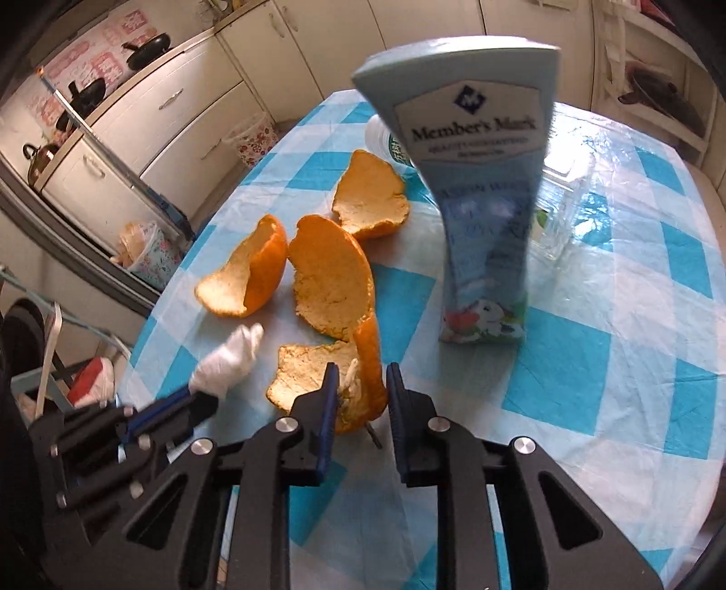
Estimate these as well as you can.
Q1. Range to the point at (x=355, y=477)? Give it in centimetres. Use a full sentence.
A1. Measured from the camera, the point at (x=355, y=477) is 11.7 centimeters away.

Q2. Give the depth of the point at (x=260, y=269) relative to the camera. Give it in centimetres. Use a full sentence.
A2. The distance between the lens and the point at (x=260, y=269) is 15.1 centimeters.

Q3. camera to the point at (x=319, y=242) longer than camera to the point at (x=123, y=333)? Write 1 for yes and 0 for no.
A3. 0

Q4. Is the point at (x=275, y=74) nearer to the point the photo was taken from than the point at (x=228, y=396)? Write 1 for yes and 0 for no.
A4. 0

